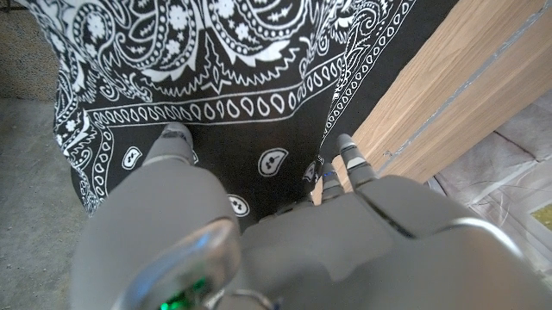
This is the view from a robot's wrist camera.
The surface at (77, 133) is at a depth of 0.176 m.
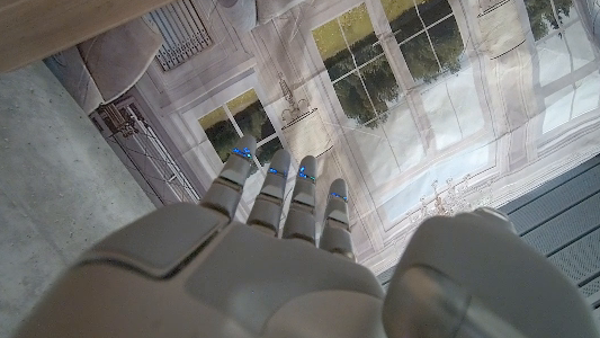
The surface at (480, 188) is at a depth of 0.776 m.
